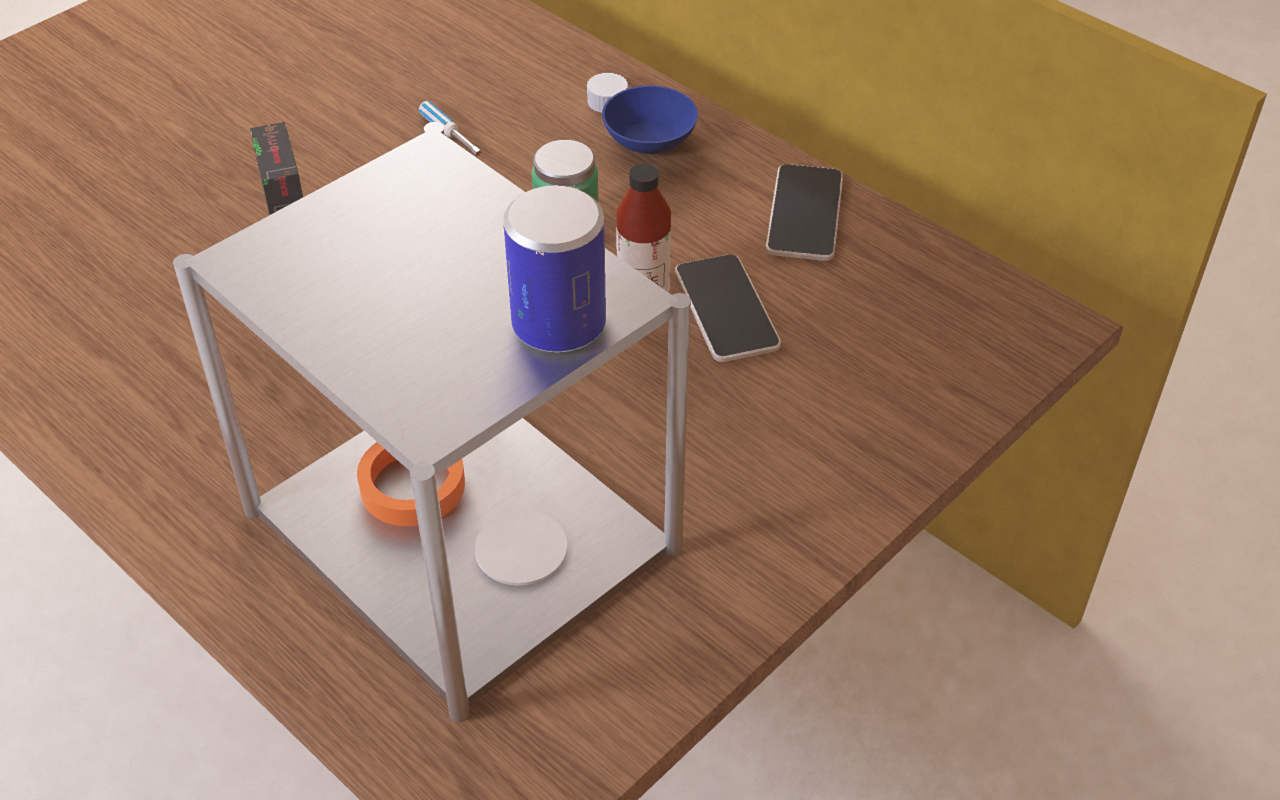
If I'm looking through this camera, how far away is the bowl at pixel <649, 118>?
I'd estimate 6.3 ft.
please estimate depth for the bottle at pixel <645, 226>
5.3 ft, roughly.
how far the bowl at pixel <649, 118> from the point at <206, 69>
Roughly 1.9 ft in a straight line.
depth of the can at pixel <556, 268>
About 3.7 ft from the camera.
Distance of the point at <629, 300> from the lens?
4.1 ft or so.
